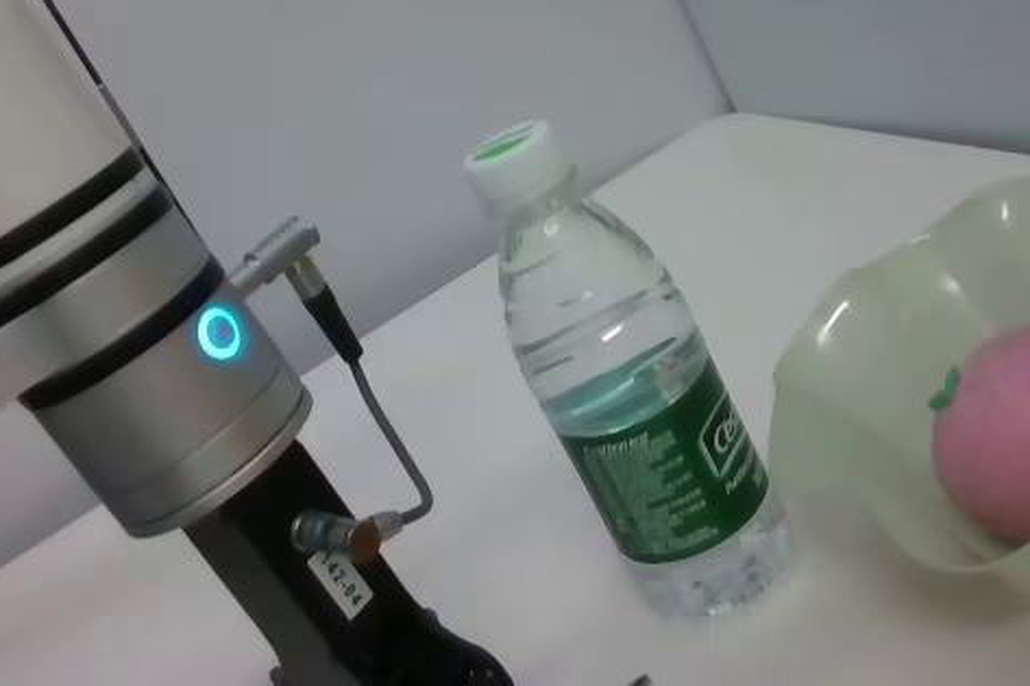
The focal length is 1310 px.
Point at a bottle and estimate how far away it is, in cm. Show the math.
Position in the image: (617, 364)
Opposite edges: (501, 132), (737, 604)
Apparent span = sqrt((737 - 501)^2 + (604 - 132)^2) = 528 px
True span: about 18.0 cm
Distance from the camera = focal length * true span / apparent span = 1310 * 18.0 / 528 = 44.7 cm
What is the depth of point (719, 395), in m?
0.442
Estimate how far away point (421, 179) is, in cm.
87.4
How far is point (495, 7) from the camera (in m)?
0.869
